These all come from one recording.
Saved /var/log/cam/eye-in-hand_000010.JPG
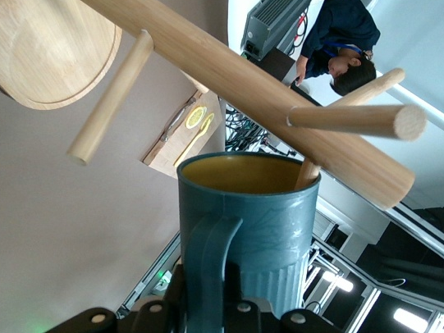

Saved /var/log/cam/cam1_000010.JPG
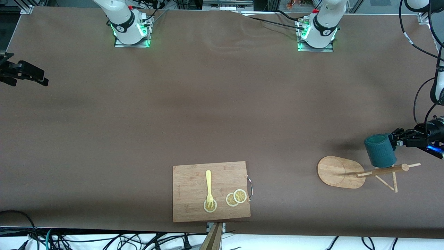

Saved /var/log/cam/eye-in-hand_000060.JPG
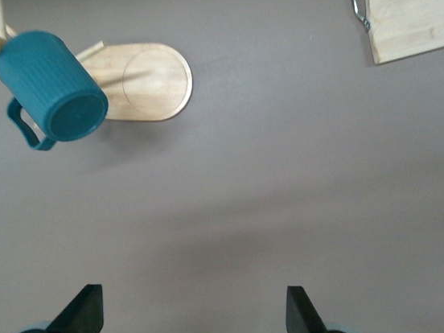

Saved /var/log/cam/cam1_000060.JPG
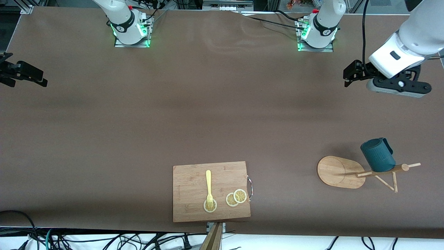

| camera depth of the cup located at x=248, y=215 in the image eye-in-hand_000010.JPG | 13.4 cm |
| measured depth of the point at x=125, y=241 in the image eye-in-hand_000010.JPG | 101.2 cm |
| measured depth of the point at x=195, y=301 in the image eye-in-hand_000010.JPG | 13.2 cm |
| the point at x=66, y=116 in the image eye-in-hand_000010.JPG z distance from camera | 37.6 cm |
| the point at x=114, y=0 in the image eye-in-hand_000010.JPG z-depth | 17.4 cm |
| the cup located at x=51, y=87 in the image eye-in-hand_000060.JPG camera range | 30.8 cm |
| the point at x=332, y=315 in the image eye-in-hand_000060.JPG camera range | 61.4 cm |
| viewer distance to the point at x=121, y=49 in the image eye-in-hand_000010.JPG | 38.3 cm |
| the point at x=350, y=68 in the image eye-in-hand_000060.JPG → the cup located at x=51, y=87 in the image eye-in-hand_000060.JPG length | 48.4 cm |
